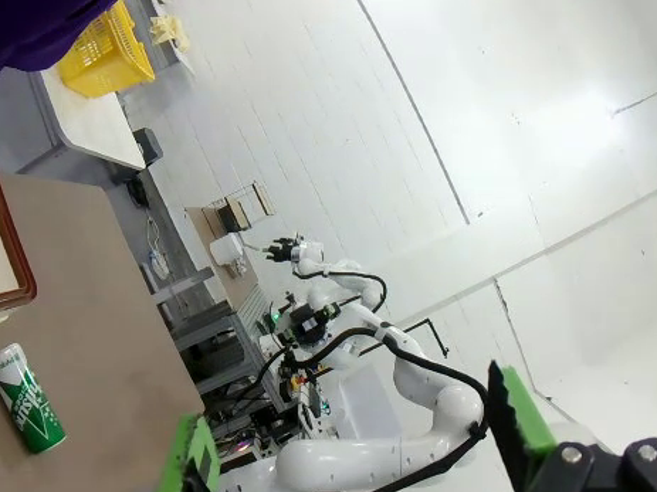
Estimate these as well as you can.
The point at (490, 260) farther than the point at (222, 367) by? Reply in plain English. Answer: by 151 centimetres
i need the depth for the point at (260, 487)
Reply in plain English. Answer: Depth: 98 centimetres.
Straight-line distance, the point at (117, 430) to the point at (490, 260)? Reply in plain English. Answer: Estimated: 417 centimetres.
